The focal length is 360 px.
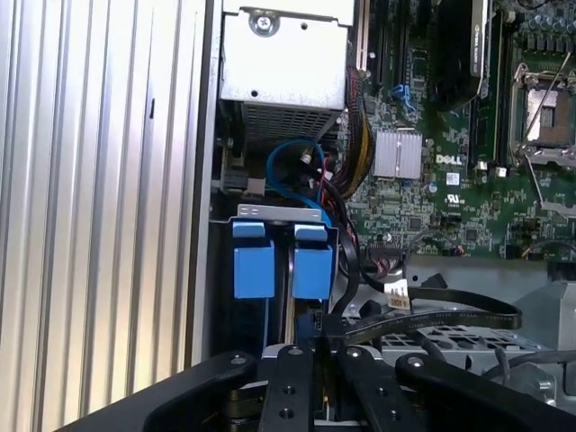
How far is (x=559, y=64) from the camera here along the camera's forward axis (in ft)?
1.14

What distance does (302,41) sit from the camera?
0.18 m

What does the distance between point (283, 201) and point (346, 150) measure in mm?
61

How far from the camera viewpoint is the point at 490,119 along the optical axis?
1.031 ft

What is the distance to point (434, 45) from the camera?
0.34 meters

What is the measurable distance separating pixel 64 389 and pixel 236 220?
0.893 ft

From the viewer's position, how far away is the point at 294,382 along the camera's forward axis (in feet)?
0.31

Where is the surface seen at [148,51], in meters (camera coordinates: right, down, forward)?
(-0.131, -0.157, 0.330)

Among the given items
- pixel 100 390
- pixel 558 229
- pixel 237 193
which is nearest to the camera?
pixel 237 193

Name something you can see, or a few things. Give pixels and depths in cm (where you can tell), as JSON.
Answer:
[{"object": "grey power-supply box", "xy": [283, 67], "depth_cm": 17.7}, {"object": "green motherboard", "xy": [451, 171], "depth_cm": 33.9}, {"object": "looped blue wire", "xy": [288, 158]}, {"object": "perforated metal cage", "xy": [467, 347], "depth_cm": 26.2}]

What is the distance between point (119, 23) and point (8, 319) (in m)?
0.29

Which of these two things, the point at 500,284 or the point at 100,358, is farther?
the point at 500,284

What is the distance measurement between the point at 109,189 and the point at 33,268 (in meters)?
0.10

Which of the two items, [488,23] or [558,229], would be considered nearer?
[488,23]

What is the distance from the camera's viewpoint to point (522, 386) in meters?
0.22

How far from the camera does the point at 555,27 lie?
0.35m

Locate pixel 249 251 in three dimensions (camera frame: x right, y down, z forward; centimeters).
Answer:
(-2.0, 1.6, 18.4)

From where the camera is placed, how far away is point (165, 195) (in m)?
0.33
